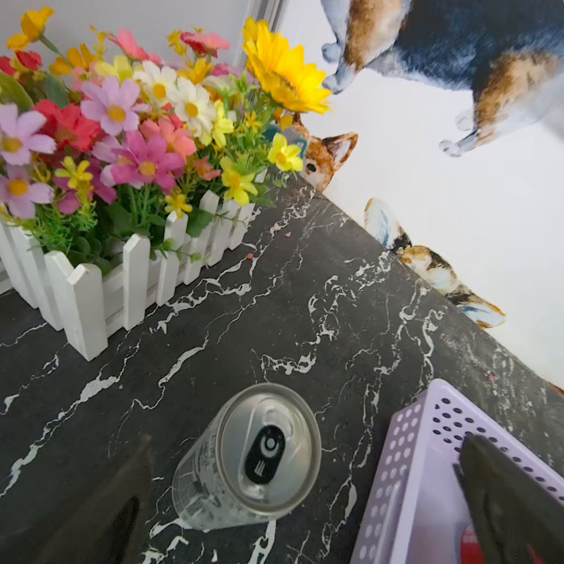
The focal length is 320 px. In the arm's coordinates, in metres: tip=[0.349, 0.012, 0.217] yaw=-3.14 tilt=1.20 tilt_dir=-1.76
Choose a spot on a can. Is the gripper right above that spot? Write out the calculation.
Can: pixel (246, 473)
Where the gripper would land: (246, 484)
Offset right in the picture ≈ -0.001 m
Offset up in the picture ≈ 0.004 m
Picture right, in the arm's axes = (cos(yaw), sin(yaw)) = (cos(-3.14), sin(-3.14)) = (-1.000, -0.002)
Picture up, in the arm's axes = (-sin(yaw), cos(yaw)) = (0.002, -1.000)
Move = offset right · picture right + offset up · picture up = -0.001 · (-1.000, -0.002) + 0.004 · (0.002, -1.000) = (0.001, -0.004) m
Goal = tip + move = (0.349, 0.012) + (0.001, -0.004) = (0.350, 0.008) m
Length of the move = √(0.001² + (-0.004)²) = 0.004 m
Lined up (within 0.02 m)? 0.004 < 0.02, so yes
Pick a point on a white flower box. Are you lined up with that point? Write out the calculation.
White flower box: pixel (88, 303)
Where the gripper would land: (246, 484)
Offset right in the picture ≈ -0.103 m
Offset up in the picture ≈ 0.097 m
Picture right, in the arm's axes = (cos(yaw), sin(yaw)) = (cos(-3.14), sin(-3.14)) = (-1.000, -0.002)
Picture up, in the arm's axes = (-sin(yaw), cos(yaw)) = (0.002, -1.000)
Move = offset right · picture right + offset up · picture up = -0.103 · (-1.000, -0.002) + 0.097 · (0.002, -1.000) = (0.103, -0.097) m
Goal = tip + move = (0.349, 0.012) + (0.103, -0.097) = (0.452, -0.085) m
Length of the move = √(0.103² + (-0.097)²) = 0.141 m
Lined up (within 0.02 m)? 0.141 ≥ 0.02, so no
